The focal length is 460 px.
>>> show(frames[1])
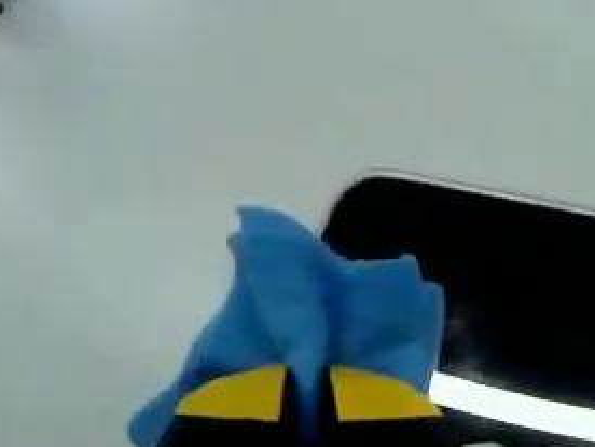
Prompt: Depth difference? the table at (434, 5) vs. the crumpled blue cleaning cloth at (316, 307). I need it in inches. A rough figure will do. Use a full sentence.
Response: With the crumpled blue cleaning cloth at (316, 307) set to zero depth, the table at (434, 5) sits at 4 in.

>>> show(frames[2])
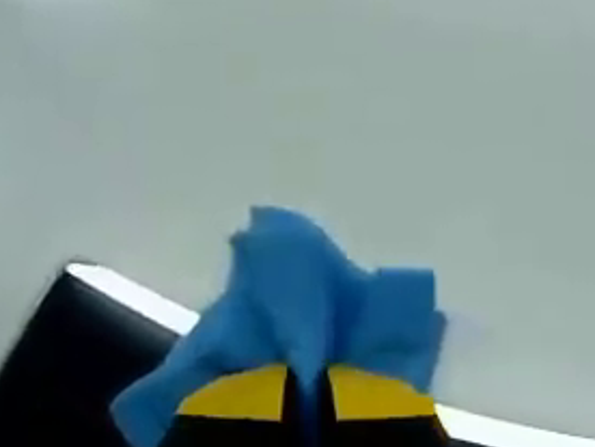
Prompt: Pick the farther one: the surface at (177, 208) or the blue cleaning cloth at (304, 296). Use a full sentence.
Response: Comparing the blue cleaning cloth at (304, 296) and the surface at (177, 208), the more distant object is the surface at (177, 208).

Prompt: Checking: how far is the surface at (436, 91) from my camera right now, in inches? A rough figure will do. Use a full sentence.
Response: Measured from the camera, the surface at (436, 91) is 8 in away.

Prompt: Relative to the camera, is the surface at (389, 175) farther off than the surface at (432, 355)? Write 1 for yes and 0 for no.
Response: 1

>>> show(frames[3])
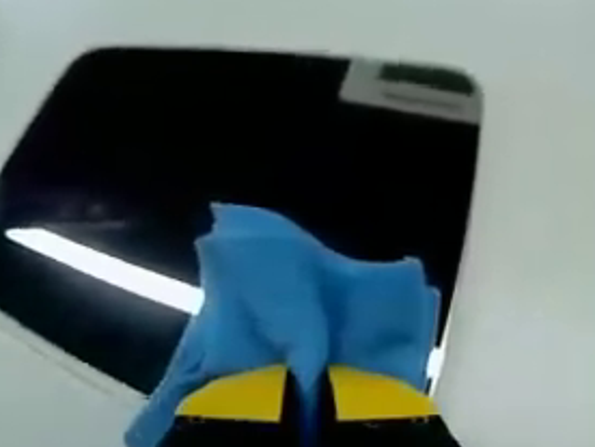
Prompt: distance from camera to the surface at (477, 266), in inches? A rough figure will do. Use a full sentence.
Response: The range from the camera to the surface at (477, 266) is 6 in.

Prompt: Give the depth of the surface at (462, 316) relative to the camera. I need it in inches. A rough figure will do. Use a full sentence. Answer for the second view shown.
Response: The distance from the camera to the surface at (462, 316) comes out to 6 in.

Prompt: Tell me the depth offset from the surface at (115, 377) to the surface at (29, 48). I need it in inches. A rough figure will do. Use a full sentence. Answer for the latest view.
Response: The depth of the surface at (29, 48) minus the depth of the surface at (115, 377) comes out to 5 in.

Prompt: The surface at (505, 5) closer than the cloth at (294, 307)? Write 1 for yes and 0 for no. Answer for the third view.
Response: 0

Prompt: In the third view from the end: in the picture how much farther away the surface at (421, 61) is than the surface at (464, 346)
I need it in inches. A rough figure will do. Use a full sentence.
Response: The surface at (421, 61) is more remote from the camera than the surface at (464, 346) by 3 in.

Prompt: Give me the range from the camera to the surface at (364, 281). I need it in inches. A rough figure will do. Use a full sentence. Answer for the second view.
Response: The distance from the camera to the surface at (364, 281) comes out to 5 in.

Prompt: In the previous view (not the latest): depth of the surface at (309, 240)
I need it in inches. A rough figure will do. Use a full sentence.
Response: The camera sees the surface at (309, 240) at a depth of 5 in.

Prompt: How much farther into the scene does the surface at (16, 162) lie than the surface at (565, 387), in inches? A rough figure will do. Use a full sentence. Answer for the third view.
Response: Behind the surface at (565, 387), at a greater camera distance, sits the surface at (16, 162), by 4 in.

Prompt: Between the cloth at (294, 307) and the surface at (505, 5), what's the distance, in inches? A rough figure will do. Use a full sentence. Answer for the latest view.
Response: The distance from the cloth at (294, 307) to the surface at (505, 5) is 8 in.

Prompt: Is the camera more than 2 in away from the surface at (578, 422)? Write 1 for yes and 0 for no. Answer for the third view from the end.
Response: 1

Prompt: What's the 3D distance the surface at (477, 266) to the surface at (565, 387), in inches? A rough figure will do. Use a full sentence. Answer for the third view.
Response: Measured in 3D, the distance from the surface at (477, 266) to the surface at (565, 387) is 2 in.

